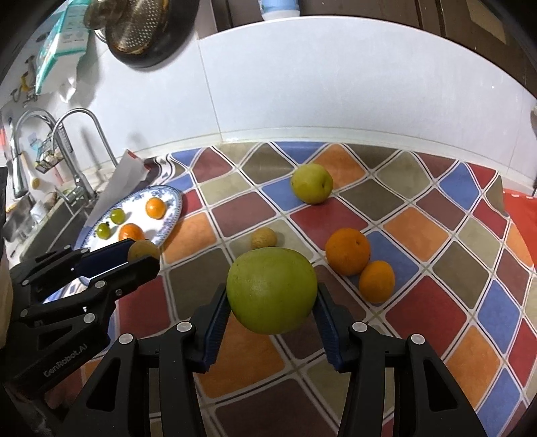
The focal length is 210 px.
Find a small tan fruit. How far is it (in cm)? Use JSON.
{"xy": [263, 237], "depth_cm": 19.4}
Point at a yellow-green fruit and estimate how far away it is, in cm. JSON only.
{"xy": [312, 184], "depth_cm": 22.4}
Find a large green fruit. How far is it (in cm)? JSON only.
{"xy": [271, 282], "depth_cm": 9.0}
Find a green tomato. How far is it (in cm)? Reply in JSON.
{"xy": [118, 214], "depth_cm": 27.9}
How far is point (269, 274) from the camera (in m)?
0.092
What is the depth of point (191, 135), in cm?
35.2
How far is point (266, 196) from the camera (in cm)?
27.4
